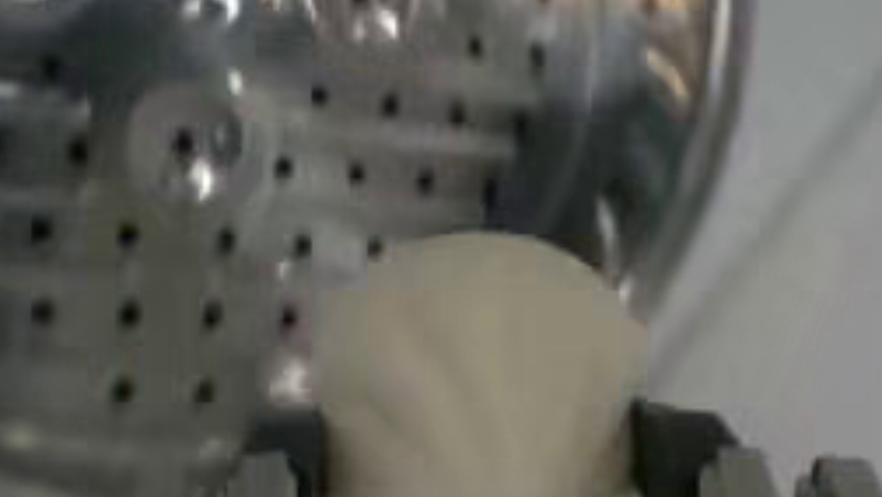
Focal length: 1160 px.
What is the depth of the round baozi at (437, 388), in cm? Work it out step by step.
Real size ≈ 6.2 cm
Edge pixels: (320, 388), (635, 388)
Apparent size = 635 − 320 = 315 px
Distance = focal length × real size / apparent size = 1160 × 6.2 / 315 = 22.8 cm
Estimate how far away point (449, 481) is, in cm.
21.0
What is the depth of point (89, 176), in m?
0.33
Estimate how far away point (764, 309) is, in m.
0.60
